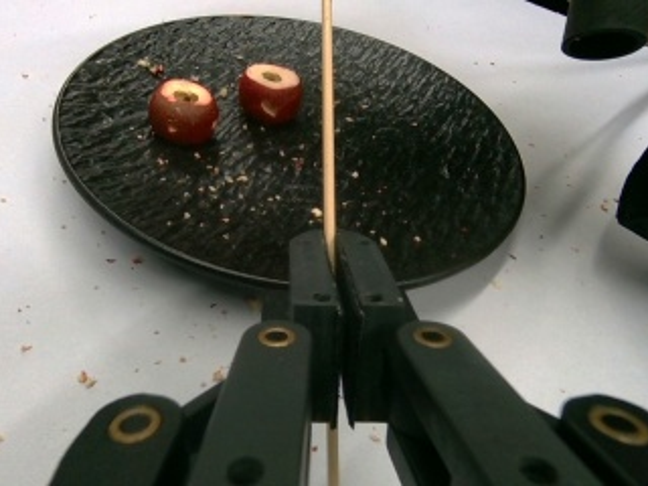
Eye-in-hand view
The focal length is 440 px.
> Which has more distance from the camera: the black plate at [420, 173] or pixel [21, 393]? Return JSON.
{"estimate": "black plate at [420, 173]"}
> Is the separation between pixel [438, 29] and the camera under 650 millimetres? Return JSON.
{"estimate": true}
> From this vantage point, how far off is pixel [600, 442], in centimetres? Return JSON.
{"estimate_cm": 5.7}
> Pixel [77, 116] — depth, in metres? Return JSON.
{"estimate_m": 0.170}
